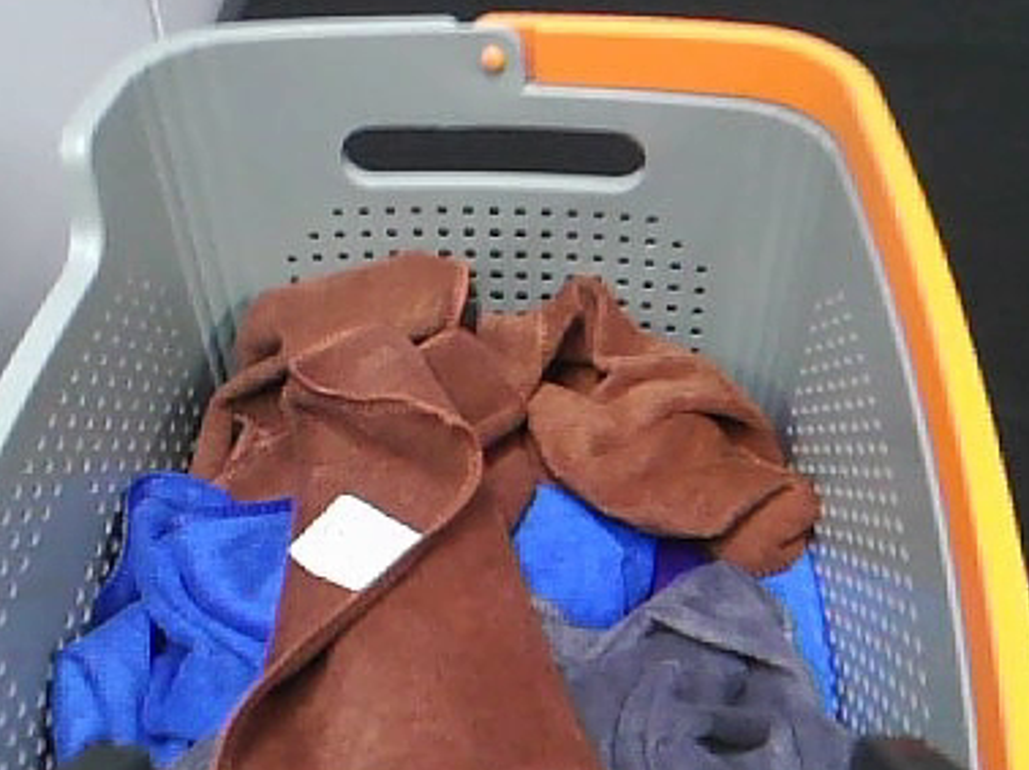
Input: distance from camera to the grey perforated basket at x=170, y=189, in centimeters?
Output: ~49.1 cm
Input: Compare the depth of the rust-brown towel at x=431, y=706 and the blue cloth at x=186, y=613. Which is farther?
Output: The blue cloth
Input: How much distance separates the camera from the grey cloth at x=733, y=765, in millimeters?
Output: ~392 mm
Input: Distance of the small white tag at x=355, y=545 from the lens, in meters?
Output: ~0.408 m
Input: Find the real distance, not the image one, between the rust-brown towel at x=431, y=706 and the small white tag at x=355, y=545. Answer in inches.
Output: ~2.4 in
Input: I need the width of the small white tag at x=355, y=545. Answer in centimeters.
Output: ~2.8 cm
